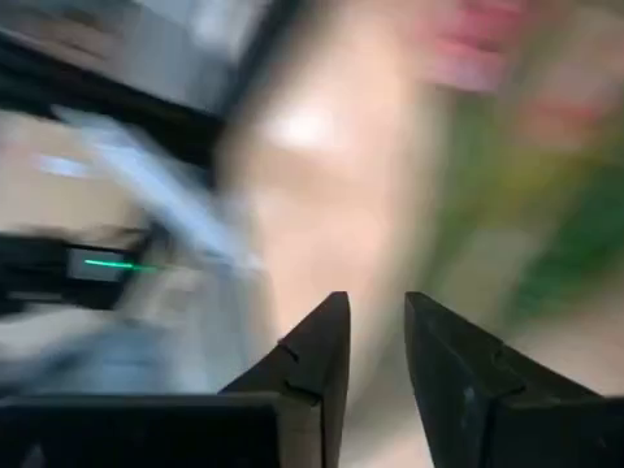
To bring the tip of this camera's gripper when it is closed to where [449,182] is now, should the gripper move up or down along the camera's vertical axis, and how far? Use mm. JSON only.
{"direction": "up", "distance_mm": 36}

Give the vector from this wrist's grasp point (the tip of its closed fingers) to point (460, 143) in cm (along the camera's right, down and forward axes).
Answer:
(3.1, -4.7, 2.2)

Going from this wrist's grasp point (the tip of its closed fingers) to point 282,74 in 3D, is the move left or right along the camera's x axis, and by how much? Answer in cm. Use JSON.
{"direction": "left", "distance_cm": 3.6}

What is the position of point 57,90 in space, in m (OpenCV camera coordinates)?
(-0.169, -0.096, 0.288)

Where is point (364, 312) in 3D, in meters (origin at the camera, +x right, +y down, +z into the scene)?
(0.023, 0.035, 0.185)

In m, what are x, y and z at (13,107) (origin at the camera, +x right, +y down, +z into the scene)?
(-0.195, -0.083, 0.285)

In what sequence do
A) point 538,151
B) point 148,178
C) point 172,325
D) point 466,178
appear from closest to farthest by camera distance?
1. point 538,151
2. point 466,178
3. point 148,178
4. point 172,325

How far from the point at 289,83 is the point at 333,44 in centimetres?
4.6

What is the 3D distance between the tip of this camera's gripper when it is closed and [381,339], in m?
0.069

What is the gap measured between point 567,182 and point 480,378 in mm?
68

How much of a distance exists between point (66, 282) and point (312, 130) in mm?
337

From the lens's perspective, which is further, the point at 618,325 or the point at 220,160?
the point at 220,160

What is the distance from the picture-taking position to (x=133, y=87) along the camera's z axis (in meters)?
0.315

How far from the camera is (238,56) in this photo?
1.024 ft

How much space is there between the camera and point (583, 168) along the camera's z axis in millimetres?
101

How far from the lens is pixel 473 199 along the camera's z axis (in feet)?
0.419

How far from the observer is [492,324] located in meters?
0.128

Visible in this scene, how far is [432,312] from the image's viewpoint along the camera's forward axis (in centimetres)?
8.9

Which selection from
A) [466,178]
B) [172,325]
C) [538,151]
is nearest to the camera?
[538,151]

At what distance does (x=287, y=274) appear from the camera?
0.243 m

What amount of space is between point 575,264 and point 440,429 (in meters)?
0.061

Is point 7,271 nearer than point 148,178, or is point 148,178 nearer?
point 148,178

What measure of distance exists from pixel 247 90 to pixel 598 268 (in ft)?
0.877

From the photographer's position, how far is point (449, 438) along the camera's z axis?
0.074 metres

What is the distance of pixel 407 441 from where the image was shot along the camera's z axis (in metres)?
0.157

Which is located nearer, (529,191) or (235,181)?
(529,191)

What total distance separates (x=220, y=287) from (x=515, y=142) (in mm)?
241
